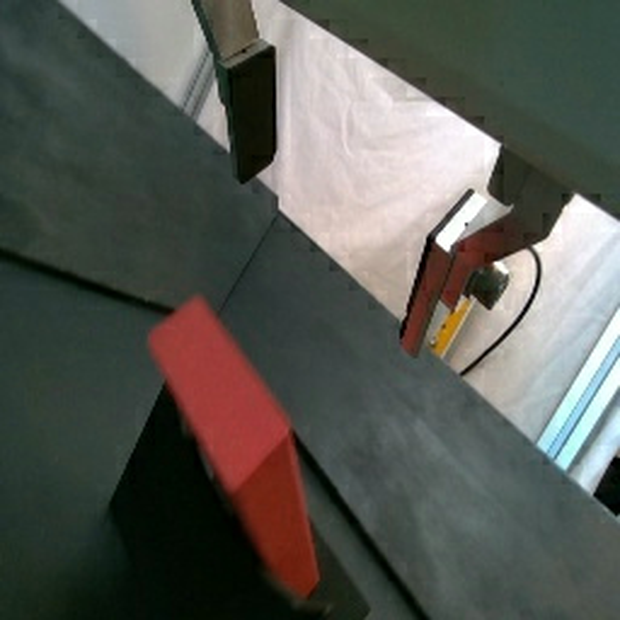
**Determine whether pixel (178,362) is located at a distance greater than 0.058 m from the camera. Return a boolean.**
true

**What is the distance between the camera and pixel (606,371) (meters)?**
0.447

**Pixel (534,376) — depth (meters)?**
0.509

**Out of pixel (267,592) and pixel (294,187), which one is the farther away?**
pixel (294,187)

**the depth at pixel (425,456) (meters)?**
0.404

**Pixel (61,594) — depth (meters)?**
0.165

